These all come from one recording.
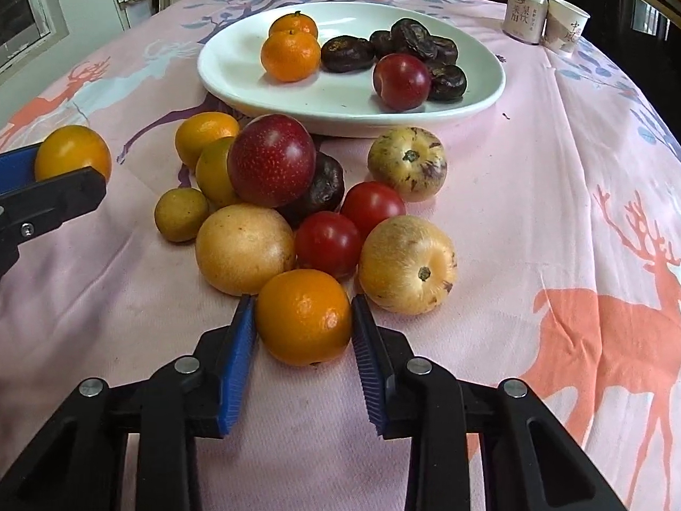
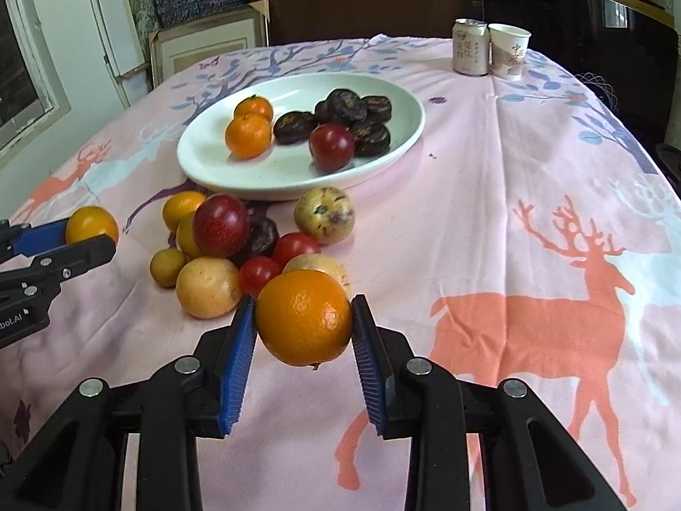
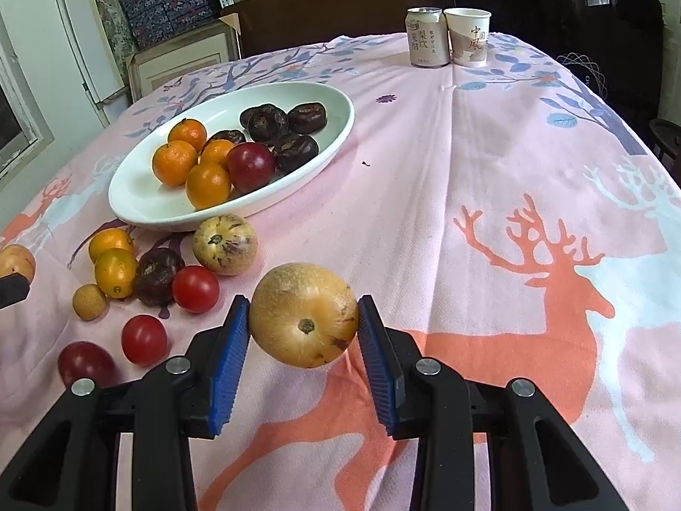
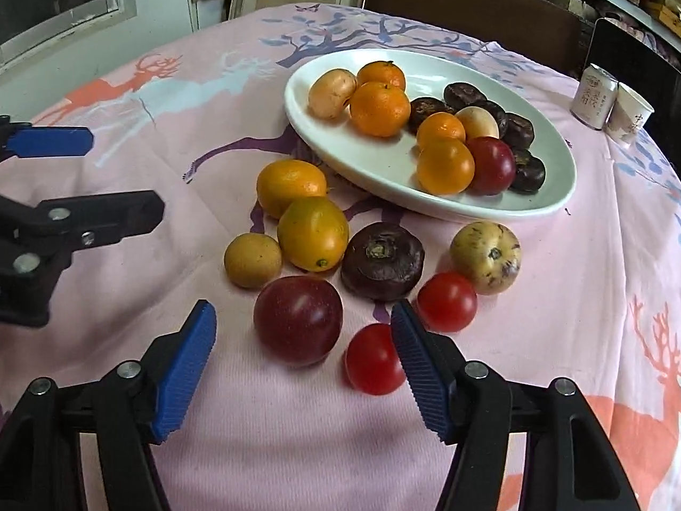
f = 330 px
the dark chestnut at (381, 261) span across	4.0 cm.
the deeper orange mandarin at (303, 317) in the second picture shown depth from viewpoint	10.5 cm.
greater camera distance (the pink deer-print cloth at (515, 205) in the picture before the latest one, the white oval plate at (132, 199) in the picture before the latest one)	The white oval plate.
